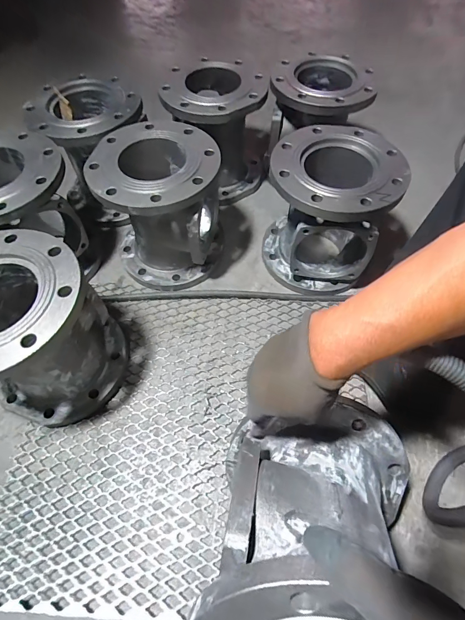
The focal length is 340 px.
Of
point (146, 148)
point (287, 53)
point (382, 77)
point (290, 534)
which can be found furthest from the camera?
point (287, 53)

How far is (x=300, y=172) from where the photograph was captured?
605mm

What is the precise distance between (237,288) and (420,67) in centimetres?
105.9

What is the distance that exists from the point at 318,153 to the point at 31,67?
5.257 ft

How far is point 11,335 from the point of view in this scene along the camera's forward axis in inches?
17.44

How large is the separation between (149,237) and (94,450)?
0.421 m

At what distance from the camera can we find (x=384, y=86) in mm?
1145

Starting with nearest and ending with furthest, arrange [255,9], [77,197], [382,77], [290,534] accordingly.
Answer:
[290,534]
[77,197]
[382,77]
[255,9]

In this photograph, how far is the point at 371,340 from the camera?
27.7 centimetres

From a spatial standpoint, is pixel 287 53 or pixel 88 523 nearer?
pixel 88 523

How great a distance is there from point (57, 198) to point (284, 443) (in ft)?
1.936

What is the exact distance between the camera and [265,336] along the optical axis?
71.8 cm

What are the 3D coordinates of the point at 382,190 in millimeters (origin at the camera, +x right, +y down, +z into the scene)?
(256, -204, 588)

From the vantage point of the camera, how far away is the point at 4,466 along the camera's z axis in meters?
0.596

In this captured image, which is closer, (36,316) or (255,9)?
(36,316)

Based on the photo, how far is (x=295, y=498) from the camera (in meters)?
0.344

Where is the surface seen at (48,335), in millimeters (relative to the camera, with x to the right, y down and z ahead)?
(-240, 34, 449)

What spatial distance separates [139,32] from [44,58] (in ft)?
1.490

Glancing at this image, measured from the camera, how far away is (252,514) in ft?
1.033

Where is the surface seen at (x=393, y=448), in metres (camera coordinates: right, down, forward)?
(0.207, 0.178, 0.444)

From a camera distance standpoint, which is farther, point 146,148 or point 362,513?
point 146,148

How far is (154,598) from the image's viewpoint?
1.618 ft

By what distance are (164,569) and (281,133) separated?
926 millimetres
